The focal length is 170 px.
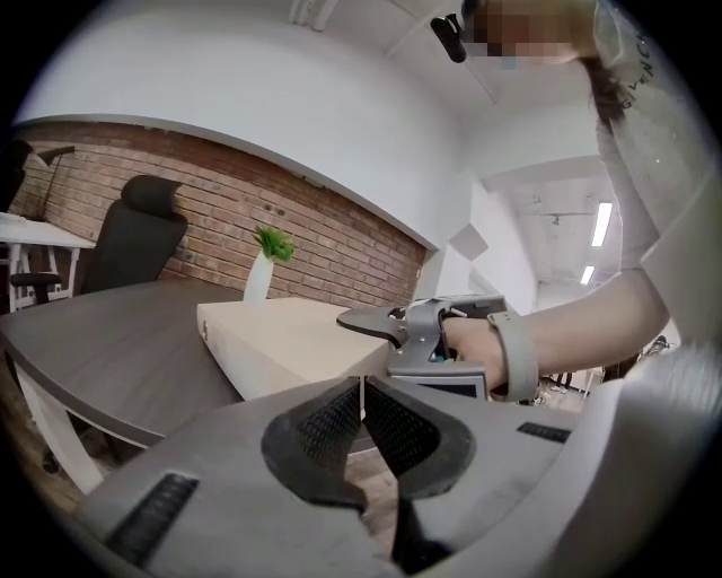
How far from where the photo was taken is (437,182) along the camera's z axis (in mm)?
1193

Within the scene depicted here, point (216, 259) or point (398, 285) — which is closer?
point (216, 259)

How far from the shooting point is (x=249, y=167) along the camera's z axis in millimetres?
683

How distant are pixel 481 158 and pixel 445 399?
1.988 metres

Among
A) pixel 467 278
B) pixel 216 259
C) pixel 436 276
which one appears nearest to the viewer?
pixel 216 259

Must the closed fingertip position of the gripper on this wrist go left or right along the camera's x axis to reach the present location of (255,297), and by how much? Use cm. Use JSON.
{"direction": "left", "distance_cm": 35.9}

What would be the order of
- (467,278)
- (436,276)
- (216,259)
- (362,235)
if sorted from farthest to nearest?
(467,278), (436,276), (362,235), (216,259)

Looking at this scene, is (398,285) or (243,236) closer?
(243,236)

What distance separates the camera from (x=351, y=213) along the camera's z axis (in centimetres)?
100.2

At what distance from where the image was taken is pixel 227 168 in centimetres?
62.6

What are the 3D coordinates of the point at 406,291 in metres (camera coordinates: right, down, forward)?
(0.345, 0.017, 1.302)

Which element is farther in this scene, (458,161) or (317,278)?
(458,161)

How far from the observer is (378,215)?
3.371ft

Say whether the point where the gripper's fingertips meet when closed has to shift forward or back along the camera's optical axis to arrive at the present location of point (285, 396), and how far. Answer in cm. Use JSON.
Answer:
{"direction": "back", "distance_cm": 3.9}

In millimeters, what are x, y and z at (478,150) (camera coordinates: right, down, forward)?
(1127, -1349, 1181)

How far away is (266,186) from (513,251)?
10.226ft

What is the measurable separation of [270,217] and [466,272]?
5.047 feet

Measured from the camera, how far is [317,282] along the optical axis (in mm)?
947

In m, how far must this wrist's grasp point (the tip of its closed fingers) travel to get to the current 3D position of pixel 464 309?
0.120

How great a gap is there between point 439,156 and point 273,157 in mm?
1328

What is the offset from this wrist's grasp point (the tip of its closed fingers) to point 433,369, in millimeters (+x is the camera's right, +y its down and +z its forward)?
(40, 1, -6)

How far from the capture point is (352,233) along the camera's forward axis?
102.1cm

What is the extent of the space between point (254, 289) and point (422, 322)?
0.539 metres

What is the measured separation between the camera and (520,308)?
2256 millimetres

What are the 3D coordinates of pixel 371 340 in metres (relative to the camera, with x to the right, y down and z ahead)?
(0.009, 0.049, 0.160)

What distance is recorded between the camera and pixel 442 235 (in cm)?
123.9

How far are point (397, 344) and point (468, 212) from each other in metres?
1.340
